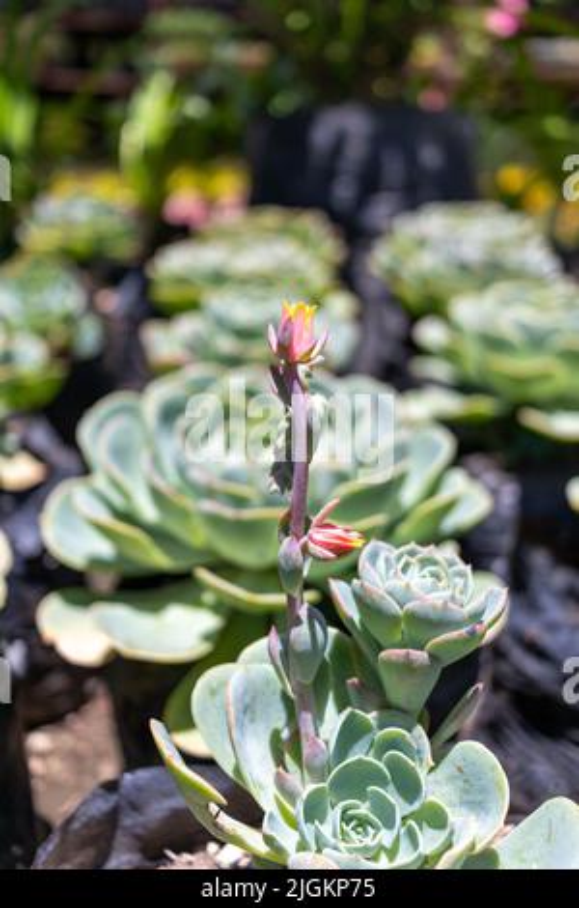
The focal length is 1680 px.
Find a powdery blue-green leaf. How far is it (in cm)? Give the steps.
Pixel: (471, 789)
Edge pixels: (454, 746), (491, 841)
Size in pixels = sqrt((491 - 454)**2 + (841 - 746)**2) = 102 px
Real size ~ 3.5 cm
Depth = focal length * real size / size in pixels = 1680 * 3.5 / 102 = 57.6 cm
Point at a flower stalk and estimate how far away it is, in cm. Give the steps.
Pixel: (296, 528)
Edge pixels: (288, 304), (307, 779)
Size in pixels = sqrt((307 - 288)**2 + (779 - 304)**2) = 475 px
Real size ~ 15.7 cm
Depth = focal length * real size / size in pixels = 1680 * 15.7 / 475 = 55.5 cm
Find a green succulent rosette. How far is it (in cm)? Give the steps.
Pixel: (220, 512)
Edge pixels: (43, 601), (452, 439)
Size in pixels = sqrt((452 - 43)**2 + (601 - 439)**2) = 440 px
Real size ~ 19.8 cm
Depth = focal length * real size / size in pixels = 1680 * 19.8 / 440 = 75.6 cm
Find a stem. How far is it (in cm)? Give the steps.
Pixel: (298, 534)
Edge pixels: (294, 368), (302, 754)
Size in pixels = sqrt((302 - 294)**2 + (754 - 368)**2) = 386 px
Real size ~ 13.3 cm
Depth = focal length * real size / size in pixels = 1680 * 13.3 / 386 = 57.9 cm
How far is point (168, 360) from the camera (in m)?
0.97
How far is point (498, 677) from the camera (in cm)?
77.7
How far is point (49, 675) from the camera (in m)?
0.92
